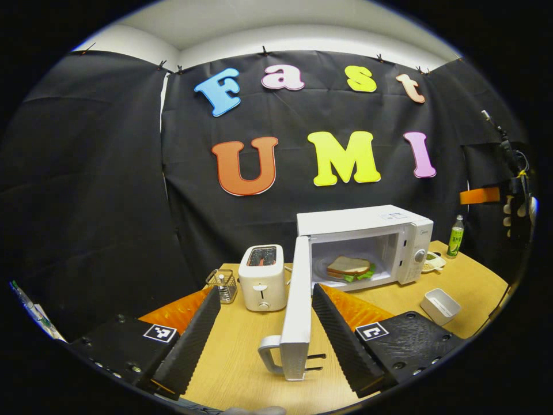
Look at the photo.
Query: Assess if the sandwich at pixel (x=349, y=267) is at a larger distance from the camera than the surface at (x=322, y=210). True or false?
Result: False.
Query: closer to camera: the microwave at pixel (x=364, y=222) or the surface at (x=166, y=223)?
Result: microwave at pixel (x=364, y=222)
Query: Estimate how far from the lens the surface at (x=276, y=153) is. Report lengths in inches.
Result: 31.1
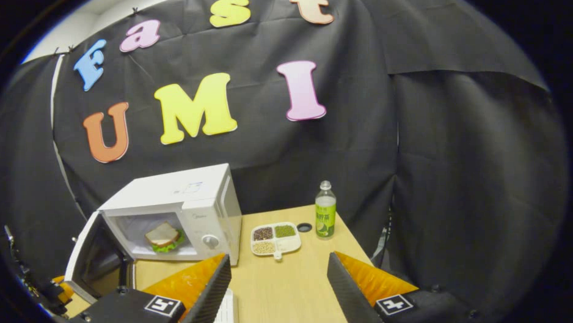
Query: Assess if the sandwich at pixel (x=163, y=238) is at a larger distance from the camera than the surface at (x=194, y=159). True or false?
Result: False.
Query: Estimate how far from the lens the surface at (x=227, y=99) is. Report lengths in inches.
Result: 30.4
